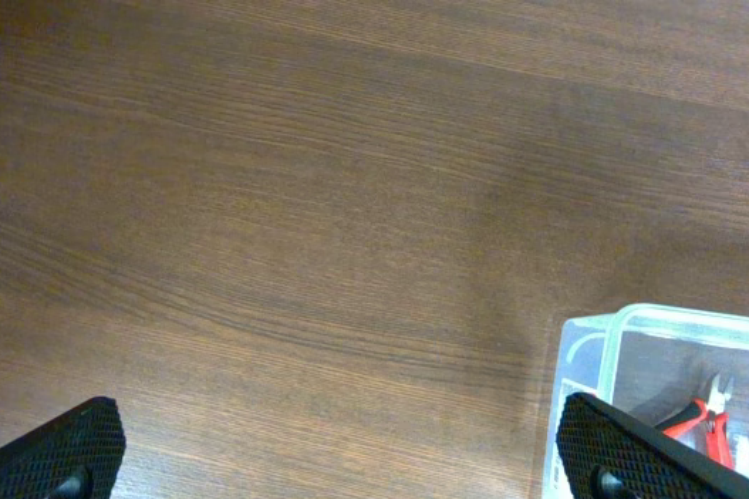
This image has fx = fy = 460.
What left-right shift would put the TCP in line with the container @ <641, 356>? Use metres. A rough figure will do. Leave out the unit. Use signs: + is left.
-0.24
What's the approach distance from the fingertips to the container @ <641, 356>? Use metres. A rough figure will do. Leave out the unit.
0.23
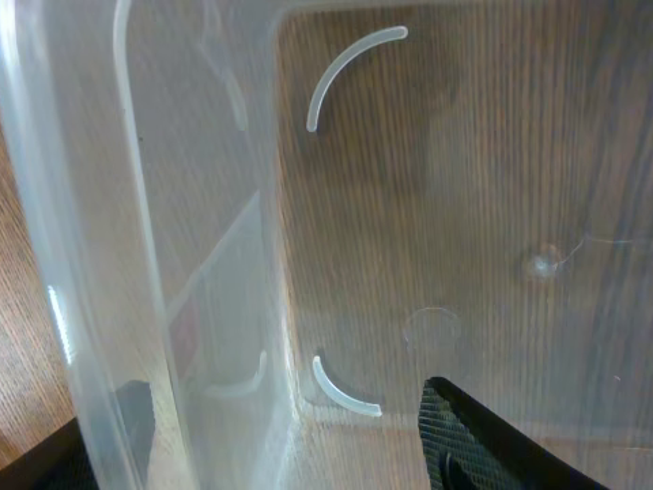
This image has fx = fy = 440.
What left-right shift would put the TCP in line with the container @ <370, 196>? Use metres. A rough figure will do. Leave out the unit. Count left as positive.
-0.03
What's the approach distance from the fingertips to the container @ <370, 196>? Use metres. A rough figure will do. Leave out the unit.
0.07
